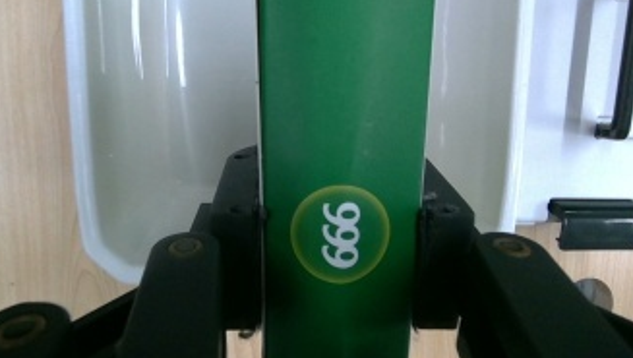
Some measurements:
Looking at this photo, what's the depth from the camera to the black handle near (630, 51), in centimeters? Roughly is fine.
26 cm

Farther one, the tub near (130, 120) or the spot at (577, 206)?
the spot at (577, 206)

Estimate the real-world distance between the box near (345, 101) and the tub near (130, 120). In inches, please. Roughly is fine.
9 in

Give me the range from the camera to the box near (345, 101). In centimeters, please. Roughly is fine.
7 cm

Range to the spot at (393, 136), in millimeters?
74 mm

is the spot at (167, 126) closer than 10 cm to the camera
no

